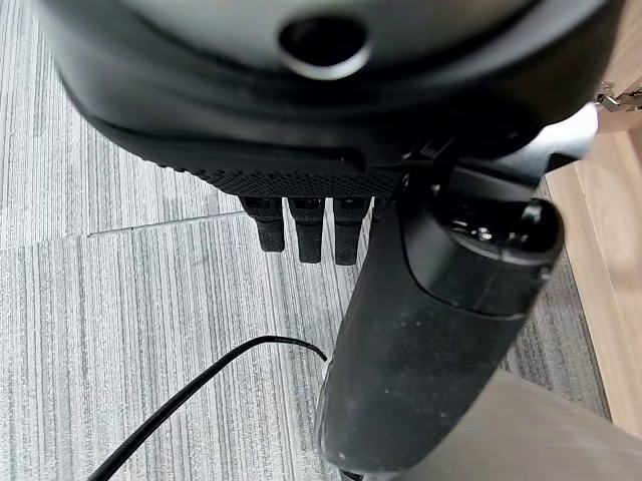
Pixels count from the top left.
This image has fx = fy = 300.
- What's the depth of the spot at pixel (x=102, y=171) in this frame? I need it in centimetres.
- Roughly 60.1 cm
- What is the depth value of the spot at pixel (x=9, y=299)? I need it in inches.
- Roughly 22.3 in
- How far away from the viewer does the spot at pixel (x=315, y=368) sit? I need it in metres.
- Roughly 0.528 m
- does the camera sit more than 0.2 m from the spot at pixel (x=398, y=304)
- No
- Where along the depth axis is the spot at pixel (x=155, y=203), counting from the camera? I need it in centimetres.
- Roughly 58.7 cm
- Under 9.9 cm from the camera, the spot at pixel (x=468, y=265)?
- Yes
